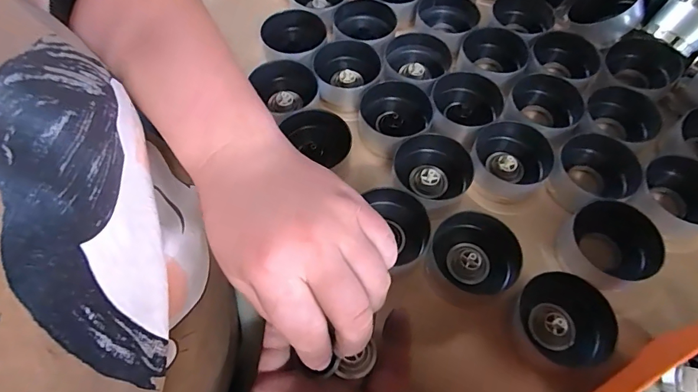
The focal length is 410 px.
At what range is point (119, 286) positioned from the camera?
196mm

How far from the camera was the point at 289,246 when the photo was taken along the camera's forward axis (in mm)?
197

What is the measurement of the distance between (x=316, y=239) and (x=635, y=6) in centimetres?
39.7

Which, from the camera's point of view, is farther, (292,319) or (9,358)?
(292,319)

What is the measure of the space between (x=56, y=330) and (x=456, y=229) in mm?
263

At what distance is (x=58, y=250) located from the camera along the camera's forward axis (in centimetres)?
16.5

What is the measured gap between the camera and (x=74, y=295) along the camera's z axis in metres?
0.169

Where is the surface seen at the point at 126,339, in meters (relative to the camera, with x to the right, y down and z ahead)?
(-0.102, 0.066, 0.189)

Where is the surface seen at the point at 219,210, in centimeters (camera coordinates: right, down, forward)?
(-6.8, 0.8, 21.7)

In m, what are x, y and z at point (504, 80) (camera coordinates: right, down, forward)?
(0.143, -0.107, 0.380)

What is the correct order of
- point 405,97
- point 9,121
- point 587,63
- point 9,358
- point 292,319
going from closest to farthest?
point 9,358, point 9,121, point 292,319, point 405,97, point 587,63

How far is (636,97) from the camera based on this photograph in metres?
0.372

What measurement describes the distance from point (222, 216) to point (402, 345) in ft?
0.459

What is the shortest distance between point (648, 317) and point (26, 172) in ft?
1.294

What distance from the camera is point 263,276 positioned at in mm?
198

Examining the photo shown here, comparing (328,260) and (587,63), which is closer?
(328,260)

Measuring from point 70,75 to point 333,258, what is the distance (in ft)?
0.495

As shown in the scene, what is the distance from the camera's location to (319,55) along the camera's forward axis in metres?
0.401

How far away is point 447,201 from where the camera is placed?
1.033 ft

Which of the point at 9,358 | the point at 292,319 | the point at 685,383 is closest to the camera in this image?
the point at 9,358

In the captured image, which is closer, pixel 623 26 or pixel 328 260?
pixel 328 260

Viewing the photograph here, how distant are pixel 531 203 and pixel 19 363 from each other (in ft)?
1.125

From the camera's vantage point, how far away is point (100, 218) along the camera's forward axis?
18.8 cm
